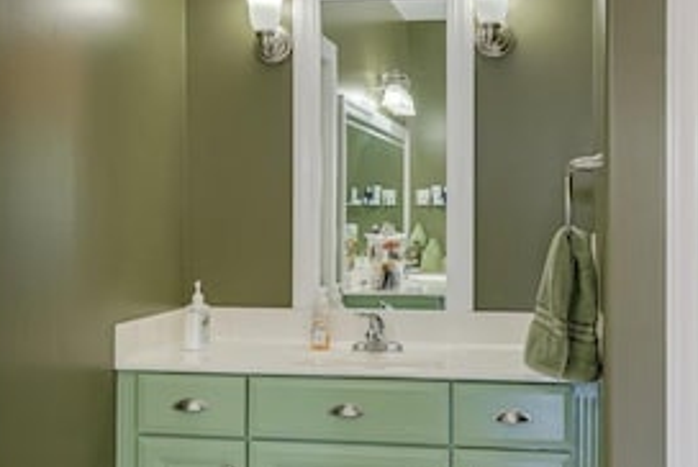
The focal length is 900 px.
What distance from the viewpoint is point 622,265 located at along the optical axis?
182cm

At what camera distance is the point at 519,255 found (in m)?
2.90

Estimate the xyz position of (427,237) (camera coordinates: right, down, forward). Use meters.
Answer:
(0.26, 0.01, 2.97)

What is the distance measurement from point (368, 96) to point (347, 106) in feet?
0.26

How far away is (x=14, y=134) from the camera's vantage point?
2.10 metres

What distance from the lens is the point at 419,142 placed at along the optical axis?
9.73ft

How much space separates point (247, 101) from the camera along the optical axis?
10.1ft

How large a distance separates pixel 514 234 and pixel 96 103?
1342 millimetres

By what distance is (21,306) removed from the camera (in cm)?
214

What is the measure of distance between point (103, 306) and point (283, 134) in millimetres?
883

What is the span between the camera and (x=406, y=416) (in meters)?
2.46

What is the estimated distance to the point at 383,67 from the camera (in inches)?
118

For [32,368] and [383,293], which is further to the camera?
[383,293]

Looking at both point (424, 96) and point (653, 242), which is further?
point (424, 96)

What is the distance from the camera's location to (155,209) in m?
2.88

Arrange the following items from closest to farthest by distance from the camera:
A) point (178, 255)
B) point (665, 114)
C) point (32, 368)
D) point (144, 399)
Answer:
point (665, 114) → point (32, 368) → point (144, 399) → point (178, 255)

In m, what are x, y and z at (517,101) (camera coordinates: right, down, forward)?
(0.55, -0.43, 2.89)

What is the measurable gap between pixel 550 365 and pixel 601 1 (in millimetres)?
901

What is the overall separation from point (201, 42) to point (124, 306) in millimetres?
988

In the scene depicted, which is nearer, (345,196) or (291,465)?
(291,465)

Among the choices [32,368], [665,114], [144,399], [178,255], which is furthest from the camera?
[178,255]

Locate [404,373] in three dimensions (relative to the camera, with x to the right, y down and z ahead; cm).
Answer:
(15, 38, 247)

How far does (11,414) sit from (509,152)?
5.44 ft
